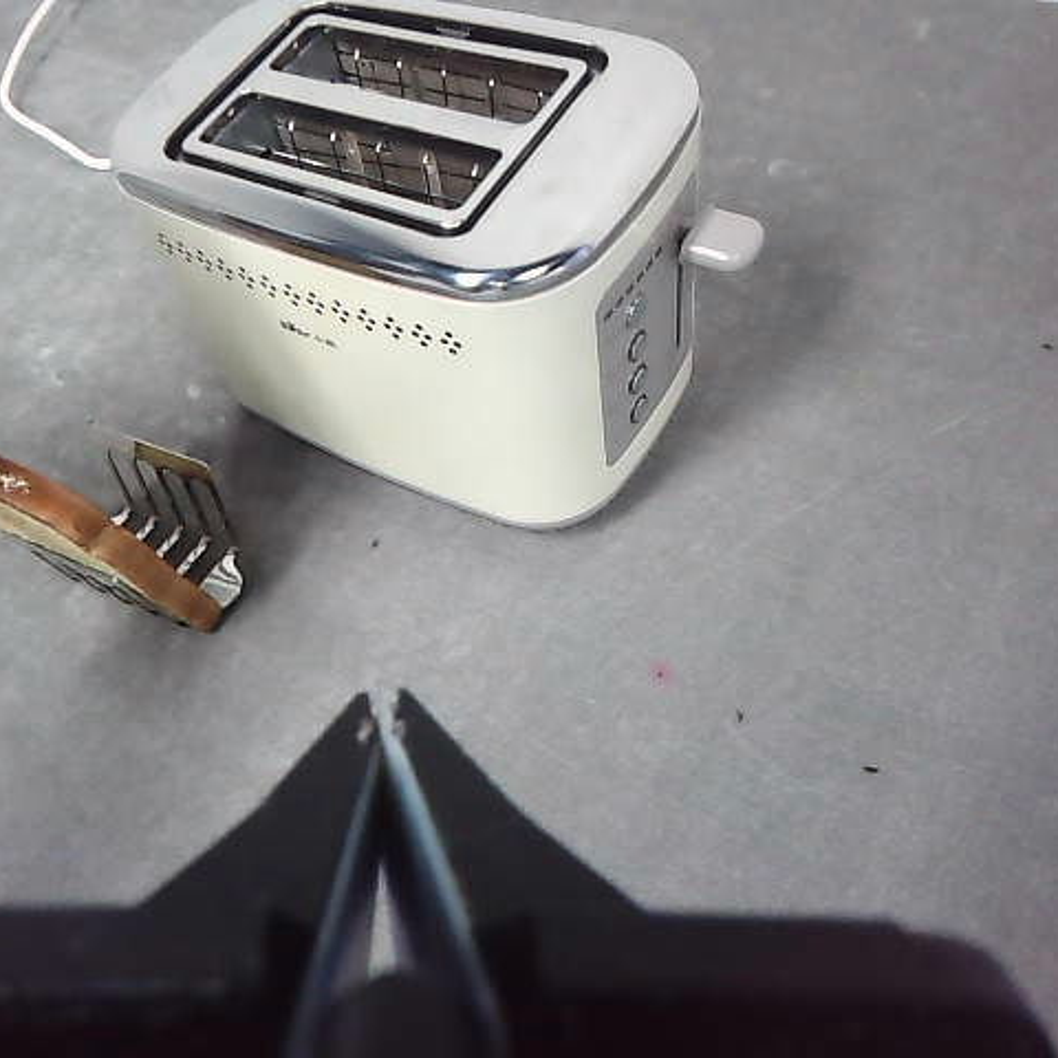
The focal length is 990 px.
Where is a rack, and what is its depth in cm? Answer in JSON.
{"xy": [179, 516], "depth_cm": 54.8}
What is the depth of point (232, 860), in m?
0.086
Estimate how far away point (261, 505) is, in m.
0.555
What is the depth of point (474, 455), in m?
0.452
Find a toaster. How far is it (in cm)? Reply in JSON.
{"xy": [411, 287], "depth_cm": 37.4}
